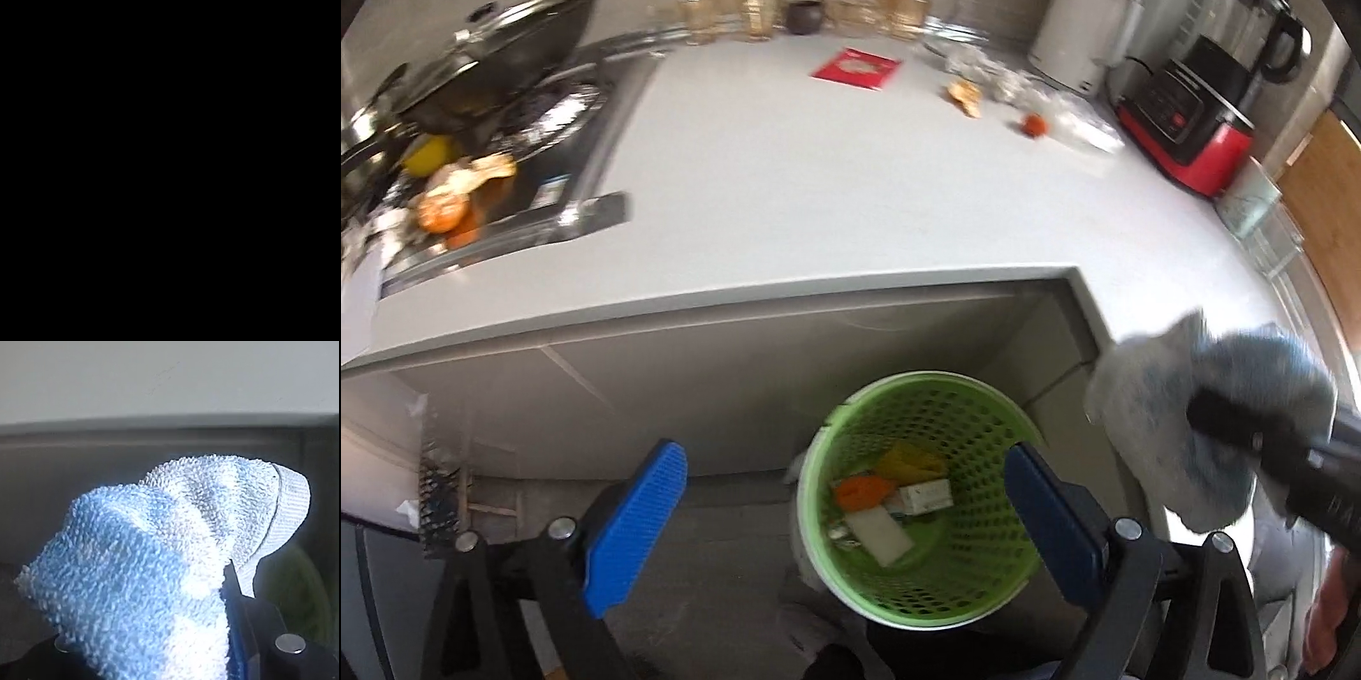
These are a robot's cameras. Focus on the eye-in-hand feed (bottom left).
Relative to the camera, the surface at x=176, y=419 sits at a depth of 30.5 cm.
Between the surface at x=173, y=424 and the surface at x=150, y=678, the nearer to the camera turns out to be the surface at x=150, y=678.
Relative to the surface at x=81, y=622, the surface at x=201, y=483 is further back by 2.1 cm.
A straight line from the surface at x=201, y=483 to the surface at x=176, y=419 would be 22.5 cm long.
The estimated depth of the surface at x=281, y=640 from the camera is 7.8 cm.
The estimated depth of the surface at x=252, y=666 from the camera is 7.2 cm.
The surface at x=173, y=424 and the surface at x=252, y=666 sit about 26.0 cm from each other.
